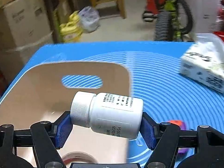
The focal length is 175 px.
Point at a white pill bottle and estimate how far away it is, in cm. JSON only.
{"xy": [107, 115], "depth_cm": 11.8}
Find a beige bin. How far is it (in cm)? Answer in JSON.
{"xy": [42, 89], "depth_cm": 33.6}
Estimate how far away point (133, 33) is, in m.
1.626
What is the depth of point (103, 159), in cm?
27.4
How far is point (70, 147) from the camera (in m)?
0.301
